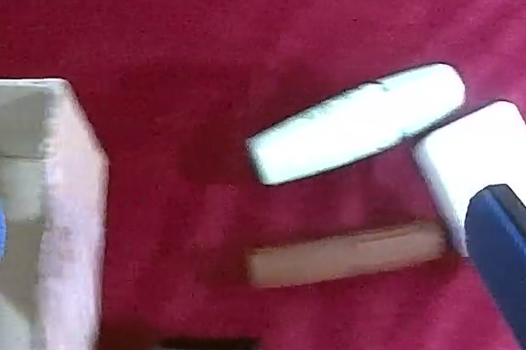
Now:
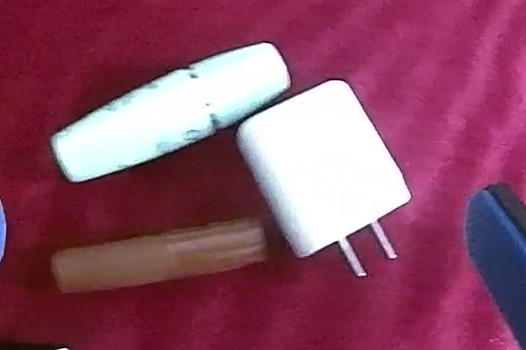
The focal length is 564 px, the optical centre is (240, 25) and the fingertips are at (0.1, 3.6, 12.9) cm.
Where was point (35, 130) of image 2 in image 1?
[223, 134]
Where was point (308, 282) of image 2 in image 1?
[468, 281]
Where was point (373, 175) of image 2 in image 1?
out of view
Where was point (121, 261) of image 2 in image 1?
[309, 260]
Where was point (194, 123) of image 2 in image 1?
[383, 134]
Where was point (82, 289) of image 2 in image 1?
[272, 285]
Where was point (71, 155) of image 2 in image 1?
[269, 159]
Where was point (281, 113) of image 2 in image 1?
[458, 129]
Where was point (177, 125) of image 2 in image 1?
[366, 135]
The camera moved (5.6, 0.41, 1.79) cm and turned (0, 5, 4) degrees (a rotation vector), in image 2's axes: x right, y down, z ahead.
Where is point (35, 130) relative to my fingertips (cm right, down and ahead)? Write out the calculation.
Match in image 1: (223, 134)
Lens distortion: too large to triangulate
Depth ≈ 20.8 cm
Right of the camera ≈ -8.0 cm
Down from the camera ≈ 4.1 cm
From the fingertips = (right, down, depth) − fingertips = (-8.0, 4.1, 20.8) − (0.1, 3.6, 12.9) = (-8.1, 0.5, 7.9) cm
Is that point where the fingertips would close? no
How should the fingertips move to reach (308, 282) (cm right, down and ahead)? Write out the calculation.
Match in image 1: (468, 281)
Lens distortion: too large to triangulate
Depth ≈ 18.5 cm
Right of the camera ≈ 2.4 cm
Down from the camera ≈ 9.2 cm
From the fingertips = (right, down, depth) − fingertips = (2.4, 9.2, 18.5) − (0.1, 3.6, 12.9) = (2.3, 5.6, 5.6) cm
Is that point where the fingertips would close? no
